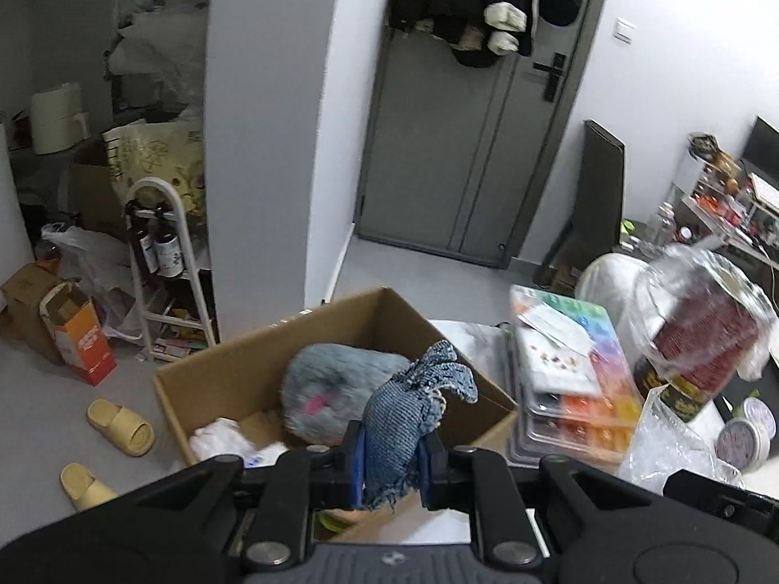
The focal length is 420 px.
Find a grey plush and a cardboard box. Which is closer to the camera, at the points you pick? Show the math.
Grey plush: at (329, 385), depth ≈ 29.8 cm
Cardboard box: at (68, 311), depth ≈ 94.2 cm
Comparison: 29.8 < 94.2
Answer: grey plush
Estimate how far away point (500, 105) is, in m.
1.473
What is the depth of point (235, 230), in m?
0.896
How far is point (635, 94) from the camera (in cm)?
132.5
